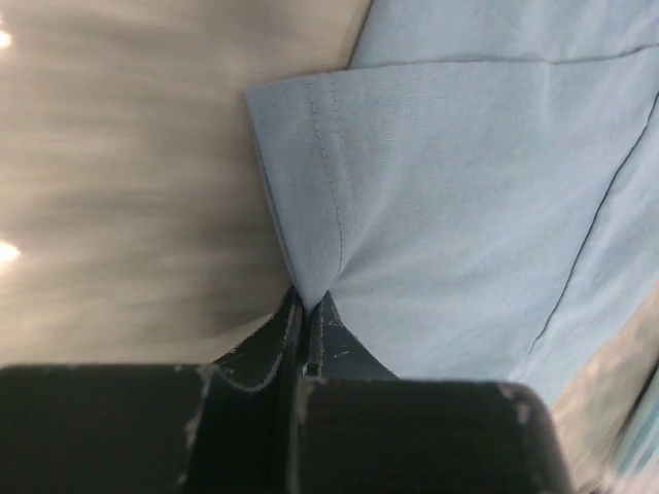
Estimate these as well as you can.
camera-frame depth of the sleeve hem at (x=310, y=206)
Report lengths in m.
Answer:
Somewhere near 0.133 meters.
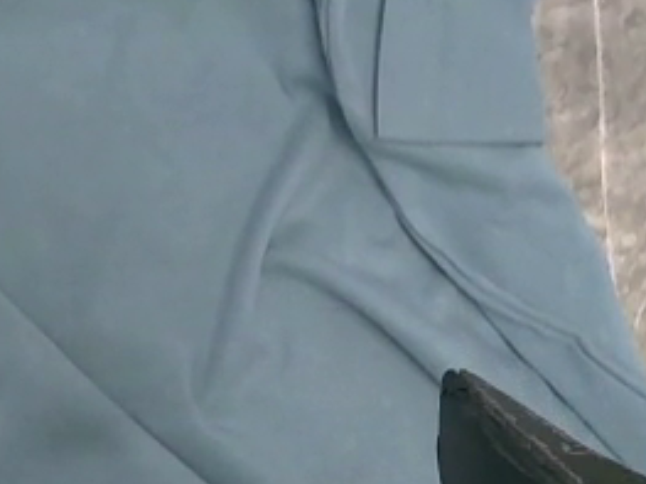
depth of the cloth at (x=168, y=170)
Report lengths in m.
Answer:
Somewhere near 0.338 meters.
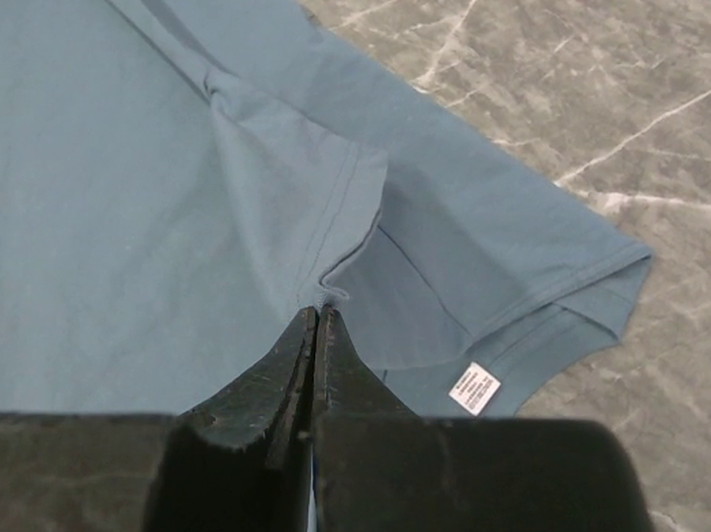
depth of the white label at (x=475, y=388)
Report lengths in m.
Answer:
Somewhere near 0.326 meters.
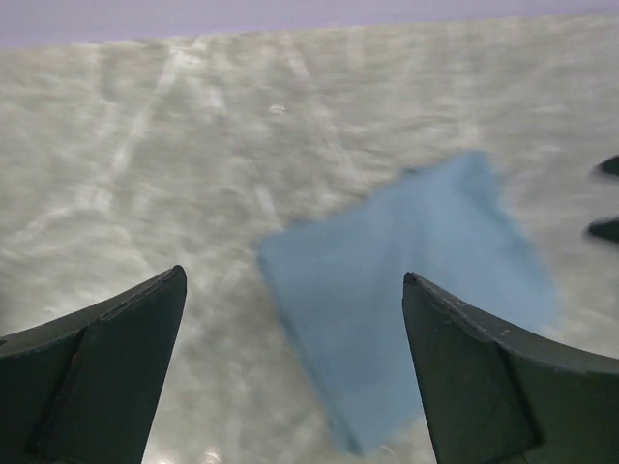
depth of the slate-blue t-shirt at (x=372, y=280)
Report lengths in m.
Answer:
Somewhere near 0.388 meters.
